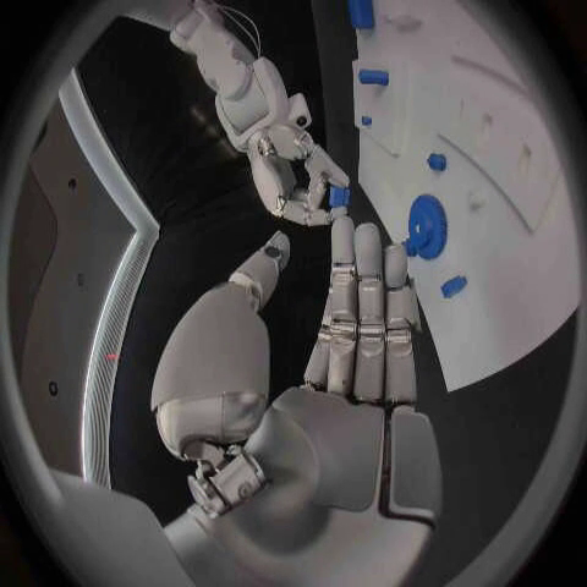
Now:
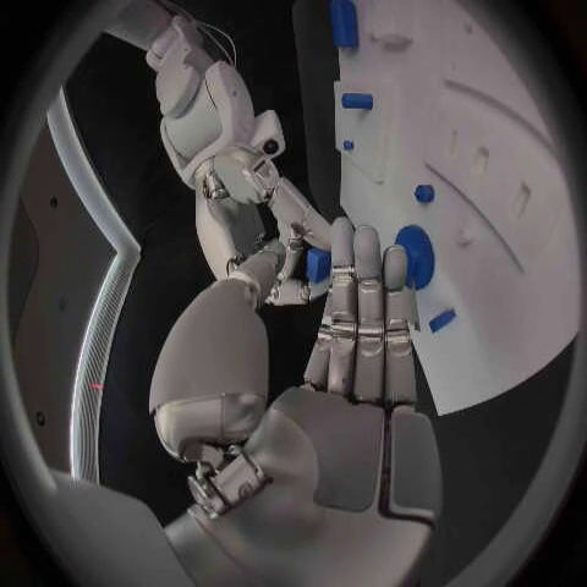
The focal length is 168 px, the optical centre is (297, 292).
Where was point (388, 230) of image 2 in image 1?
[403, 201]
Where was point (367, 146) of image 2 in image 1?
[383, 120]
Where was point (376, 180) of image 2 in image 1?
[391, 152]
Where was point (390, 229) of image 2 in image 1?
[405, 200]
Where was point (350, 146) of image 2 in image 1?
[368, 121]
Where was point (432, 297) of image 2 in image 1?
[444, 262]
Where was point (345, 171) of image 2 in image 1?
[363, 147]
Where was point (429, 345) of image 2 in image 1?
[440, 317]
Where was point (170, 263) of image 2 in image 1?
[189, 241]
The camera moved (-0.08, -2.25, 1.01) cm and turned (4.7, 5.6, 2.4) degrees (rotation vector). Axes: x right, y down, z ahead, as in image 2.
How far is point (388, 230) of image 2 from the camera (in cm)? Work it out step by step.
Same point in image 1: (403, 201)
Lens distortion: too large to triangulate
Depth ≈ 21.6 cm
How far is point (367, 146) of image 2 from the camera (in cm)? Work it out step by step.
Same point in image 1: (383, 120)
Lens distortion: too large to triangulate
Depth ≈ 18.7 cm
